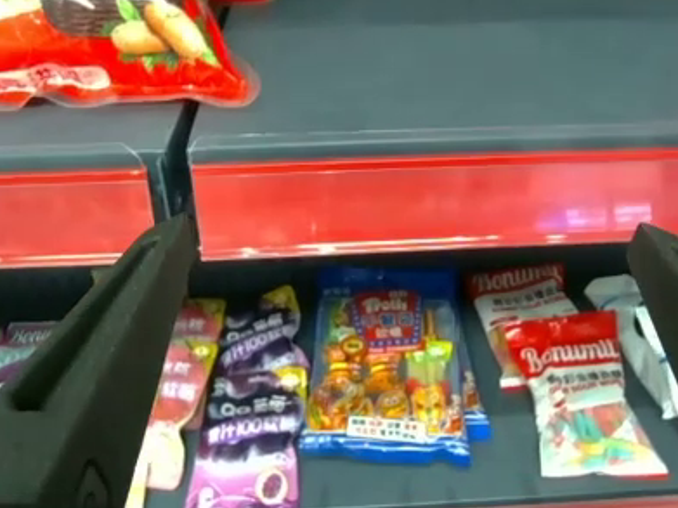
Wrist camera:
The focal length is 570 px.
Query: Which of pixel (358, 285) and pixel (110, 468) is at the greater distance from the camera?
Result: Pixel (358, 285).
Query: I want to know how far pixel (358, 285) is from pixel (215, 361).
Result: 17.3 centimeters.
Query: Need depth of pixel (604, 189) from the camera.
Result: 22.4 centimeters.
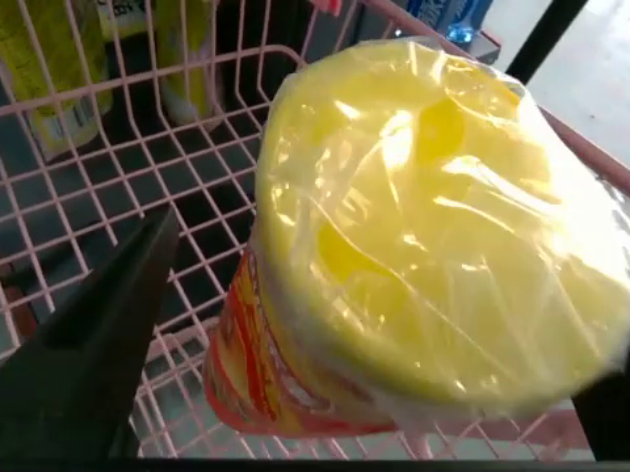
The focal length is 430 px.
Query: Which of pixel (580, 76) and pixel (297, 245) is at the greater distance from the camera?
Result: Pixel (580, 76).
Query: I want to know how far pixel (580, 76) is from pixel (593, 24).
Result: 42.5 centimeters.
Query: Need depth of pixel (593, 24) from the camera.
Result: 196.5 centimeters.
